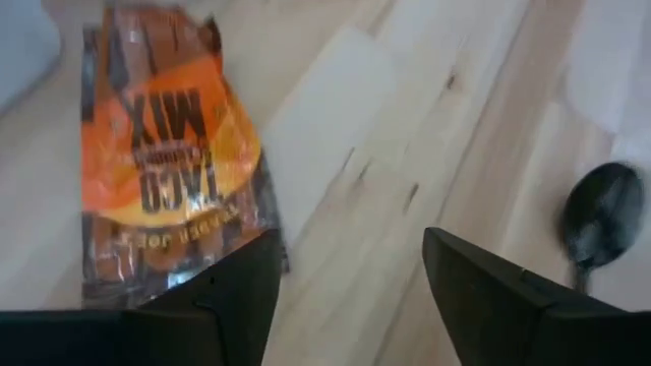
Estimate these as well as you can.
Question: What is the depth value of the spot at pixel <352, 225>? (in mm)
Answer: 156 mm

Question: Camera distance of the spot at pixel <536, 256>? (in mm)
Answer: 164 mm

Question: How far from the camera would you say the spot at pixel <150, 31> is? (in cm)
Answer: 13.7 cm

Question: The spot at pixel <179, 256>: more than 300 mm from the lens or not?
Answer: no

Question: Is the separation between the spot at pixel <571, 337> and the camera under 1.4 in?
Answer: no

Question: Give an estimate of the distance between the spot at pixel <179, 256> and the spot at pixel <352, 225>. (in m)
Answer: 0.077 m

